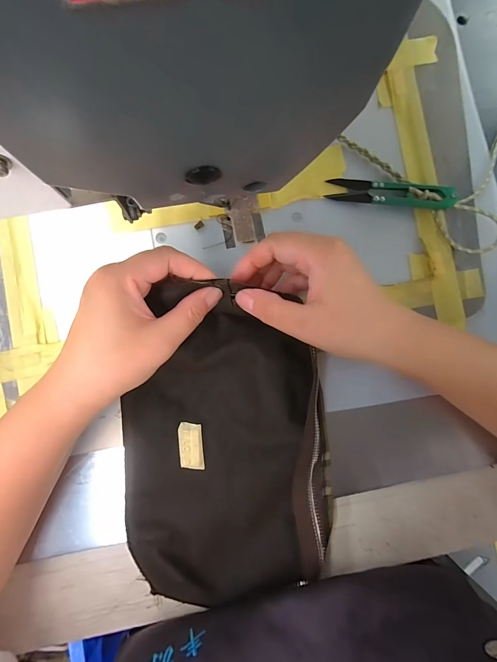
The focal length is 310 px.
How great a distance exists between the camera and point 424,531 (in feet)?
0.864

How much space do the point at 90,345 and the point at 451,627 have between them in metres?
0.276

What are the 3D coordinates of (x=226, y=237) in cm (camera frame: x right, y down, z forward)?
(-1.9, -7.9, 25.9)

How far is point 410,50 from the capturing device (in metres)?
0.273

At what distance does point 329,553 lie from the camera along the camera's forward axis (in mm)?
256

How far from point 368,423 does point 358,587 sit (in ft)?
0.791

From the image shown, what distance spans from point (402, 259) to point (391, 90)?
150 mm

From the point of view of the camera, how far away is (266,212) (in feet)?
0.854

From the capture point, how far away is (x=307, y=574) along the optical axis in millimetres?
233

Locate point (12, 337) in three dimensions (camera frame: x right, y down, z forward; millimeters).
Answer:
(-186, 5, 239)

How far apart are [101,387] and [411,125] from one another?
0.331 m

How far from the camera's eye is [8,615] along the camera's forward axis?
23.5 cm

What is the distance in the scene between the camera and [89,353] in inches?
6.96

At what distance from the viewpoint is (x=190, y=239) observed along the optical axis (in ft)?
0.843

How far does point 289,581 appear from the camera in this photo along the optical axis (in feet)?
0.762

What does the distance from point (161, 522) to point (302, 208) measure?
278 mm

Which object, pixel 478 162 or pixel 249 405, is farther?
pixel 478 162

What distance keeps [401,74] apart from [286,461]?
34.6 cm

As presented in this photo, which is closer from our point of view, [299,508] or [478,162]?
[299,508]

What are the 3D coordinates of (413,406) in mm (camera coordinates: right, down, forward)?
(206, 95, 384)

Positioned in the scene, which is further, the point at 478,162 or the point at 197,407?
the point at 478,162
